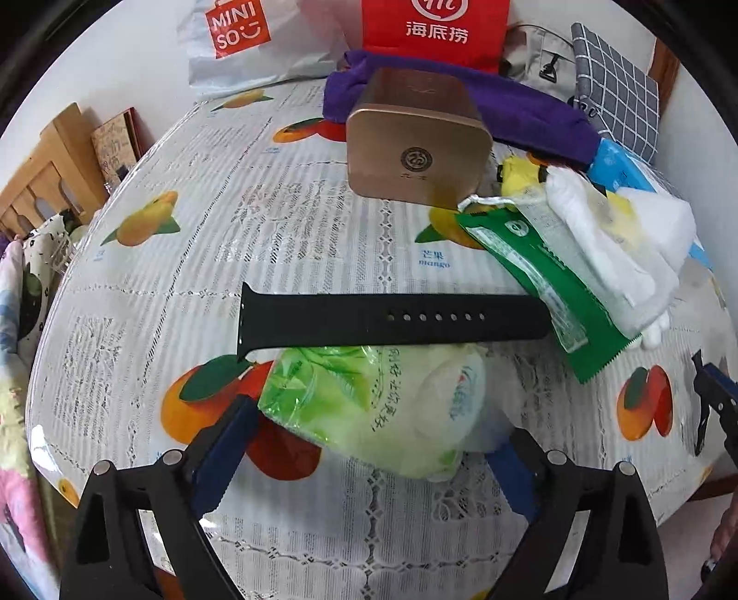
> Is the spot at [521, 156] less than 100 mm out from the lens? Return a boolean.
false
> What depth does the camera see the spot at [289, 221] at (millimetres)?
161 mm
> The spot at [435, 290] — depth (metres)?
0.139 m
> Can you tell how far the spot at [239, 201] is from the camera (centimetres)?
17.1 cm
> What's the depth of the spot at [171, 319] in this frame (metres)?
0.130 m
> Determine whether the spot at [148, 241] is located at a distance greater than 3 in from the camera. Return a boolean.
true
